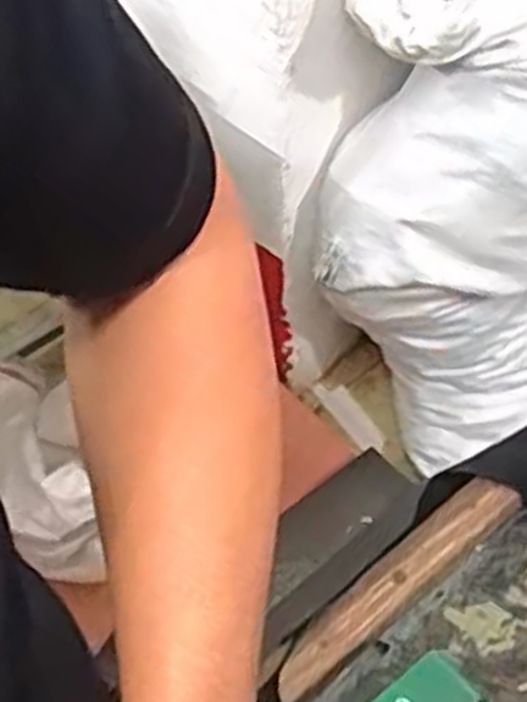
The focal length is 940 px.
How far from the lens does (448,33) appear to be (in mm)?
1100

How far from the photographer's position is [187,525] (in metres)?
0.333

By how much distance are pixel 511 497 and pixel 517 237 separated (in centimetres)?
81.4

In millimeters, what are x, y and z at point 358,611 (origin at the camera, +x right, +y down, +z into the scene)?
(52, 141, 511)

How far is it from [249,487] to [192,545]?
0.098 feet

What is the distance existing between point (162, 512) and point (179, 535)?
0.033 feet

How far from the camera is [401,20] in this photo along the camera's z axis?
1119 millimetres

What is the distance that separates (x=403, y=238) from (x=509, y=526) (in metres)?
0.845

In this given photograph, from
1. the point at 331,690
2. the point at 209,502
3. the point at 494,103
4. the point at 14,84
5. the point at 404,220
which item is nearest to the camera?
the point at 14,84

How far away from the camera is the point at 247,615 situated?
1.083 ft

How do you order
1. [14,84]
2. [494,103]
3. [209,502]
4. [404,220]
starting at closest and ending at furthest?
1. [14,84]
2. [209,502]
3. [494,103]
4. [404,220]

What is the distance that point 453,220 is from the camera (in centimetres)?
130.1

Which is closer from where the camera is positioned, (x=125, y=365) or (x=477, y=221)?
(x=125, y=365)

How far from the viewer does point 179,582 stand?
1.073 ft

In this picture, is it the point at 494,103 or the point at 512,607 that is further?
the point at 494,103

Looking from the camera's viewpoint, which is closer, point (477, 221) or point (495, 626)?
point (495, 626)

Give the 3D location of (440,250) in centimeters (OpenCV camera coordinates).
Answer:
(25.5, -14.4, 133.6)

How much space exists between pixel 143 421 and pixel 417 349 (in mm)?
1289

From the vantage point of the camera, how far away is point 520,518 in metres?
0.562

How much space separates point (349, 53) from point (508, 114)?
0.286m

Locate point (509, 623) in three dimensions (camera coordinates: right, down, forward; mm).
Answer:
(138, 153, 524)

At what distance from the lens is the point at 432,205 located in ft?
4.290

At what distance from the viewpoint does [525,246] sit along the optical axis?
1.310 meters
